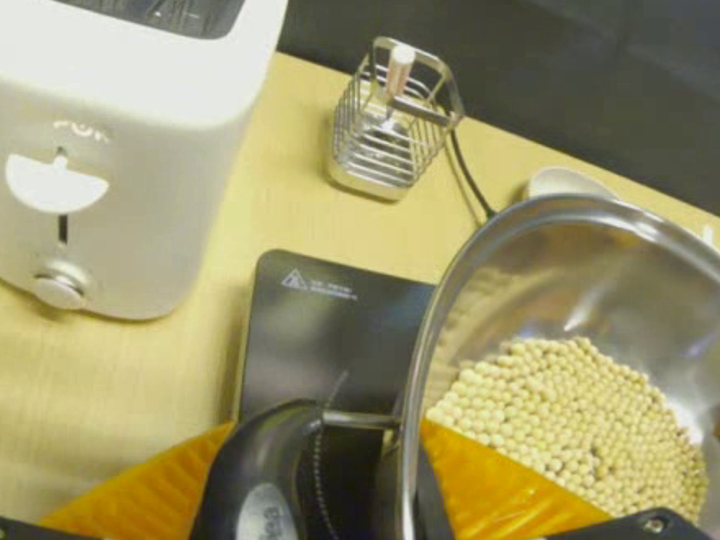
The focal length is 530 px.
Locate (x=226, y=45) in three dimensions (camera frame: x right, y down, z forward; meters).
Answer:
(-0.054, -0.103, 0.189)

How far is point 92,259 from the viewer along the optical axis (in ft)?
0.71

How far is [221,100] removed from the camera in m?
0.17

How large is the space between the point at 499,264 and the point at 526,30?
464 mm

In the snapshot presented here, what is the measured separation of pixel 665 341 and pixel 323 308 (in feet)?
0.65

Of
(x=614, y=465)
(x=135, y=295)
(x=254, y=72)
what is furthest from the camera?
(x=135, y=295)

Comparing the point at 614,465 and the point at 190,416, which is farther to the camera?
the point at 190,416

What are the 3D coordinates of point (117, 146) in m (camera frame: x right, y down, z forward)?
(-0.085, -0.046, 0.163)

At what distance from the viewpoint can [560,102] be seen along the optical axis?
0.62 metres

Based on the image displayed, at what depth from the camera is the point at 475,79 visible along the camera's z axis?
0.59 m

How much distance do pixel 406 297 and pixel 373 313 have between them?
0.095ft

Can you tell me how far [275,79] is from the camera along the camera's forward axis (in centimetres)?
49.1

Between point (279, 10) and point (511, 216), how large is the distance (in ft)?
0.54

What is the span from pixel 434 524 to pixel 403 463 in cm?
1.9

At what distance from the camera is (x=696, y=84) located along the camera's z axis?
1.972 ft

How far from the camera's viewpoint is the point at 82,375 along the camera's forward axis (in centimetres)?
24.9

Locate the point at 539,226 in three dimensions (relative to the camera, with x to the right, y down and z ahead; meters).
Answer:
(0.077, -0.019, 0.214)

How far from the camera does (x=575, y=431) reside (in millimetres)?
220

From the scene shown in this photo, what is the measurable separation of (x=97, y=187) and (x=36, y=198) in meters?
0.02

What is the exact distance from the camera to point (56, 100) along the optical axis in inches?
5.74

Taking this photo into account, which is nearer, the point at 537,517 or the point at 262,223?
the point at 537,517

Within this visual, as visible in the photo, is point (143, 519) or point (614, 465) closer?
point (143, 519)

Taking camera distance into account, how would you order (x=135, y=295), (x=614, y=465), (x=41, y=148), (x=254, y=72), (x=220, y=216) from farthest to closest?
1. (x=220, y=216)
2. (x=135, y=295)
3. (x=614, y=465)
4. (x=254, y=72)
5. (x=41, y=148)
